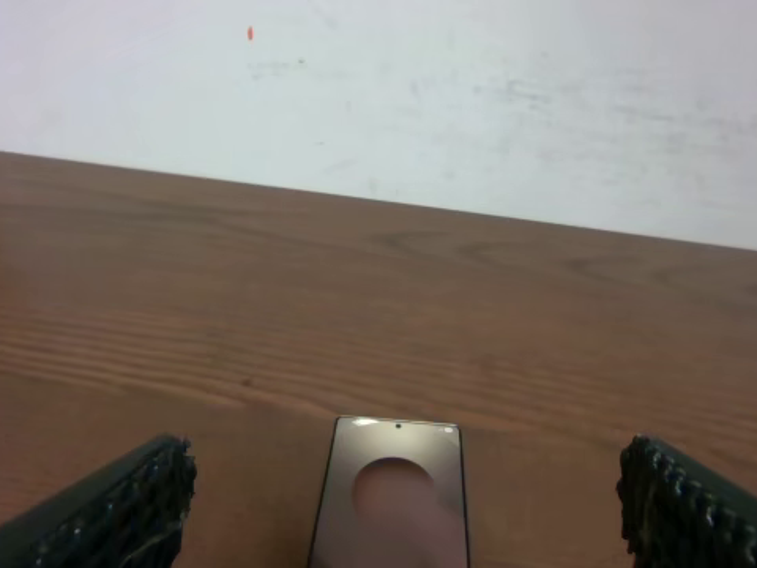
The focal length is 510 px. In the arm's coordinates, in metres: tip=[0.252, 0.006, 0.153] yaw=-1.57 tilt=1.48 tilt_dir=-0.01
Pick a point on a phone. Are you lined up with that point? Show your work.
Phone: at (395, 497)
Going straight down, the gripper lands: below the image
Offset right in the image ≈ 0.011 m
Offset up in the image ≈ 0.112 m
Image right, in the arm's axes = (cos(yaw), sin(yaw)) = (cos(-1.57), sin(-1.57)) = (0.001, -1.000)
Image up, in the arm's axes = (-sin(yaw), cos(yaw)) = (1.000, 0.001)
Move = offset right × image right + offset up × image up = 0.011 × (0.001, -1.000) + 0.112 × (1.000, 0.001) = (0.112, -0.011) m
Target = tip + move = (0.252, 0.006) + (0.112, -0.011) = (0.364, -0.005) m
Length of the move = √(0.112² + (-0.011)²) = 0.113 m
Lined up (within 0.02 m)? 0.113 ≥ 0.02, so no
